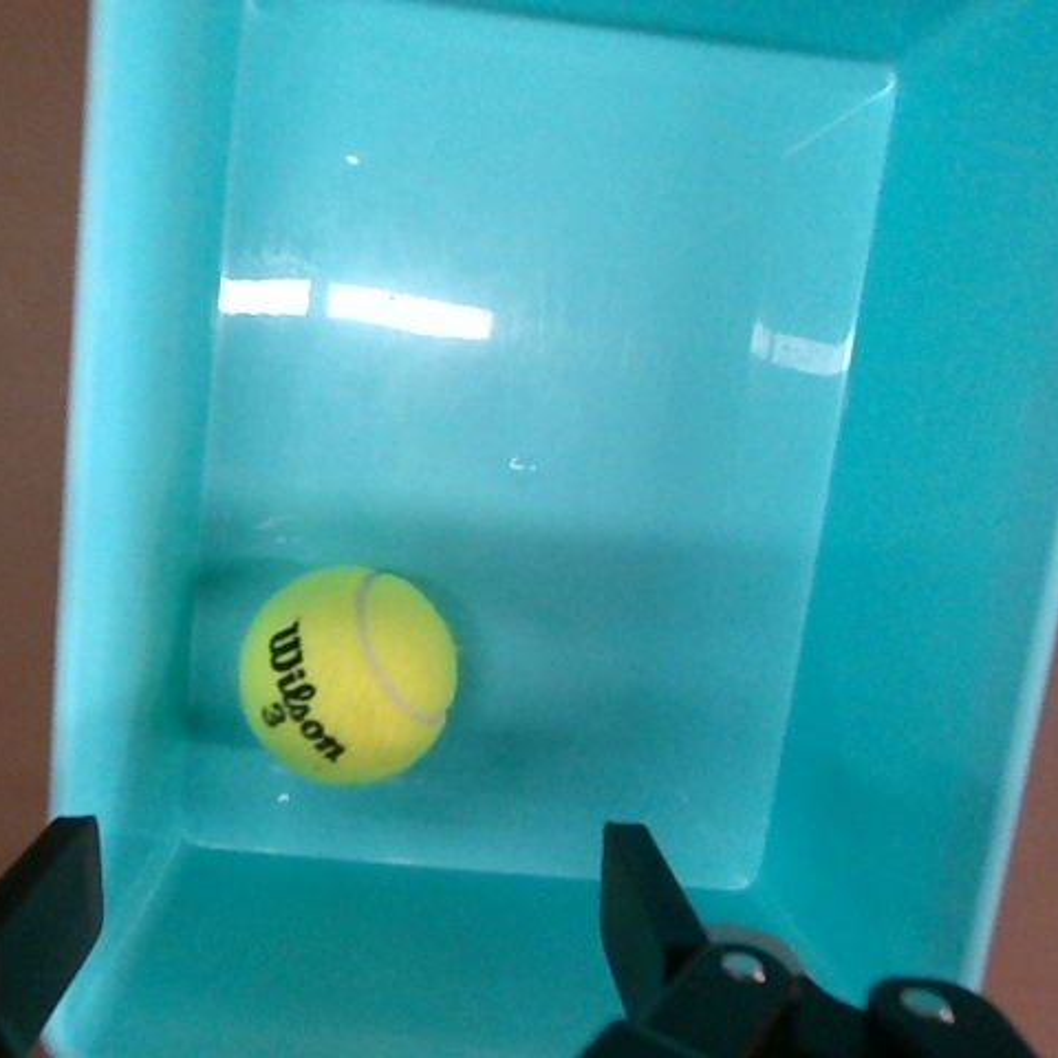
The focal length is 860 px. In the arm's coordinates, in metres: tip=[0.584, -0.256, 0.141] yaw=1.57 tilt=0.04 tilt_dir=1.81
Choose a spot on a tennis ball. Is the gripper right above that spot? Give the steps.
Tennis ball: pixel (349, 673)
Spot straight below the gripper: (363, 721)
Offset right in the image ≈ -0.004 m
Offset up in the image ≈ 0.013 m
Image right, in the arm's axes = (cos(yaw), sin(yaw)) = (cos(1.57), sin(1.57)) = (0.001, 1.000)
Image up, in the arm's axes = (-sin(yaw), cos(yaw)) = (-1.000, 0.001)
Move = offset right × image right + offset up × image up = -0.004 × (0.001, 1.000) + 0.013 × (-1.000, 0.001) = (-0.013, -0.004) m
Target = tip + move = (0.584, -0.256) + (-0.013, -0.004) = (0.571, -0.260) m
Length of the move = √((-0.013)² + (-0.004)²) = 0.014 m
Lined up (within 0.02 m)? 0.014 < 0.02, so yes
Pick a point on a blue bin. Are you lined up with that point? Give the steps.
Blue bin: pixel (662, 329)
Spot straight below the gripper: (363, 721)
Offset right in the image ≈ 0.102 m
Offset up in the image ≈ 0.113 m
Image right, in the arm's axes = (cos(yaw), sin(yaw)) = (cos(1.57), sin(1.57)) = (0.001, 1.000)
Image up, in the arm's axes = (-sin(yaw), cos(yaw)) = (-1.000, 0.001)
Move = offset right × image right + offset up × image up = 0.102 × (0.001, 1.000) + 0.113 × (-1.000, 0.001) = (-0.113, 0.102) m
Target = tip + move = (0.584, -0.256) + (-0.113, 0.102) = (0.471, -0.154) m
Length of the move = √((-0.113)² + 0.102²) = 0.152 m
Lined up (within 0.02 m)? 0.152 ≥ 0.02, so no
